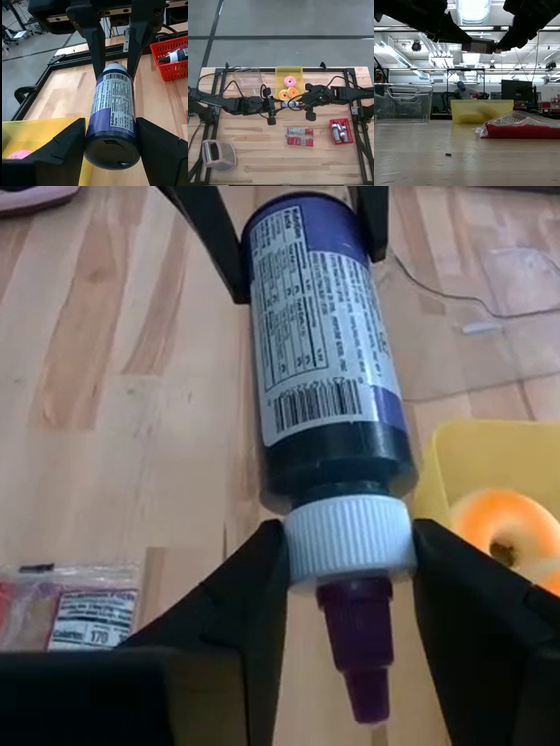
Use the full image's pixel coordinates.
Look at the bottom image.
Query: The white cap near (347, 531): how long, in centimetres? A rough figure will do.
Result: 2
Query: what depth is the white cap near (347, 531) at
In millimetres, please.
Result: 91
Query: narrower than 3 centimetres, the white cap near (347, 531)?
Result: yes
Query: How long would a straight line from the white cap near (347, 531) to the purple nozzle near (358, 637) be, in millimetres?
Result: 19
